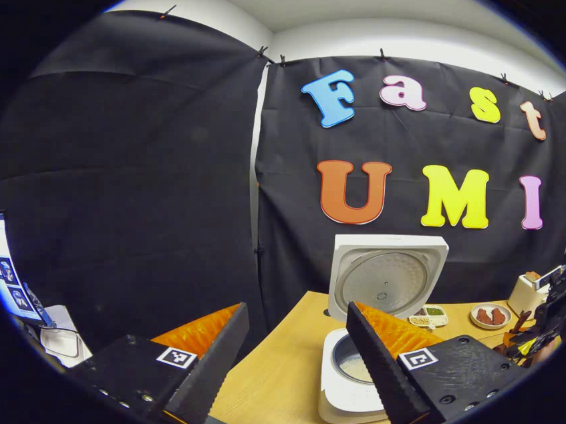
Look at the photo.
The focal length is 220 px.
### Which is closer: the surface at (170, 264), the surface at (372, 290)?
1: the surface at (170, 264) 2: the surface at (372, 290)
2: the surface at (372, 290)

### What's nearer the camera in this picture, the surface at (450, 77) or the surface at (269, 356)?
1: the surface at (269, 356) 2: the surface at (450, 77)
1: the surface at (269, 356)

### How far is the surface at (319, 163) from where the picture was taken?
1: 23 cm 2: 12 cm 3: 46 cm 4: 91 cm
4: 91 cm

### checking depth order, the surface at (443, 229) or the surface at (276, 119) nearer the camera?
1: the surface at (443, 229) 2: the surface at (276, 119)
1: the surface at (443, 229)

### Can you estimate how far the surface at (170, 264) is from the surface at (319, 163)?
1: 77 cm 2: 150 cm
1: 77 cm

